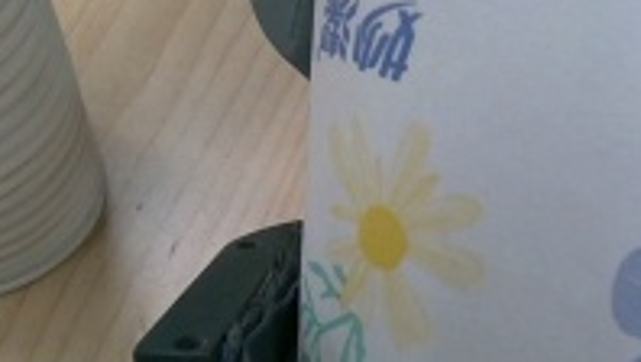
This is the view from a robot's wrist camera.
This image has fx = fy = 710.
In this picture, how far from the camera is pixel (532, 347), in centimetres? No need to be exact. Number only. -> 6
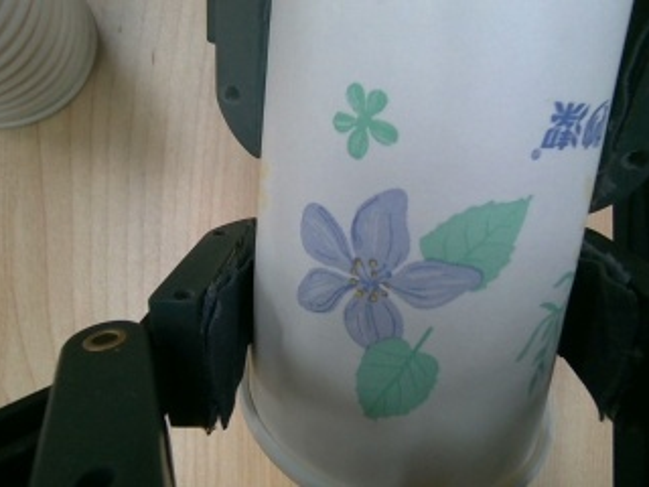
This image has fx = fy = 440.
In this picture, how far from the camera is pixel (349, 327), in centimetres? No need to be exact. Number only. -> 7
